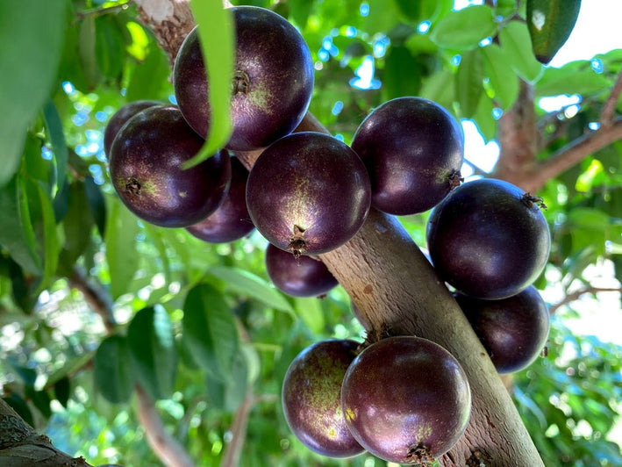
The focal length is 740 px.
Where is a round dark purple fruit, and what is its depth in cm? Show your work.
Pixel: (253, 80)
Edge pixels: (185, 117), (308, 48)
Span in the image = sqrt((308 - 185)^2 + (117 - 48)^2) = 141 px
Physical span: about 2.8 cm
Depth = focal length * physical span / span in the image = 740 * 2.8 / 141 = 14.7 cm
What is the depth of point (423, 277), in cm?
16.3
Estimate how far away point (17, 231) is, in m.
0.180
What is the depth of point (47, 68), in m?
0.091
